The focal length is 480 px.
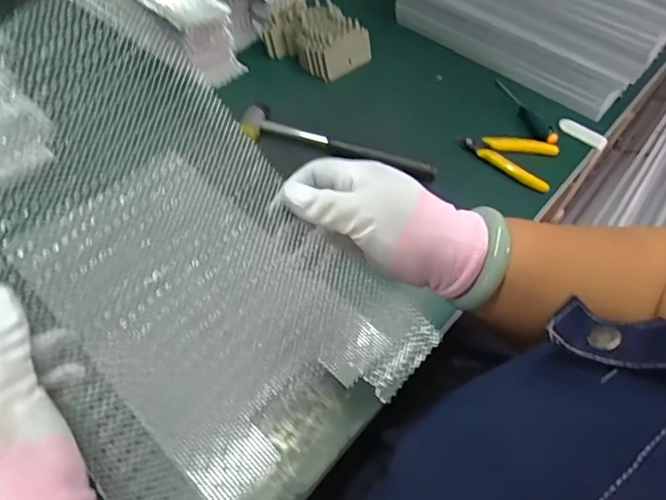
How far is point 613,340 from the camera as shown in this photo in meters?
0.222

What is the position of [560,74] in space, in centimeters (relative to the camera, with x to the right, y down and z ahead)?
(29.9, -23.0, 63.0)

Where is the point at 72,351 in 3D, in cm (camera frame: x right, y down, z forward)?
(-13.9, 5.5, 25.7)

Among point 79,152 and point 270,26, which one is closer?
point 79,152

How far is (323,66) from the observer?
638mm

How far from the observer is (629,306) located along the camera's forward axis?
0.989 feet

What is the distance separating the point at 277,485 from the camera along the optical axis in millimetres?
363

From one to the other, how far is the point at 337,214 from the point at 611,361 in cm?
16.6

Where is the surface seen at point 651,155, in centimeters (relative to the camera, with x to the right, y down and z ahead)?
(55.3, -16.5, 83.3)

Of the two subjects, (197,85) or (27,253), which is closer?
(27,253)

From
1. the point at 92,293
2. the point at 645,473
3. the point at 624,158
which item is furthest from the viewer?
the point at 624,158

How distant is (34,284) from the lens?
10.24 inches

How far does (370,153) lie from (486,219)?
0.262 metres

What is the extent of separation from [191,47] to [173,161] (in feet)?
1.144

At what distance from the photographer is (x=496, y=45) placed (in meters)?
0.661

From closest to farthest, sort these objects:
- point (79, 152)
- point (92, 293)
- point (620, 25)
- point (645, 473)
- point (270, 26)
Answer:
point (645, 473) < point (92, 293) < point (79, 152) < point (620, 25) < point (270, 26)

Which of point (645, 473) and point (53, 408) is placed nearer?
point (645, 473)

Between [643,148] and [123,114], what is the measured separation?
86.2 cm

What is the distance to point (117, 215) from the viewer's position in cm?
28.3

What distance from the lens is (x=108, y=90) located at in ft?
0.988

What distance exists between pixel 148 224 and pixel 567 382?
24.1 centimetres

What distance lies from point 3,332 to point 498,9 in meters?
0.661

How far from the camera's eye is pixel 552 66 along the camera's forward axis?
0.629m
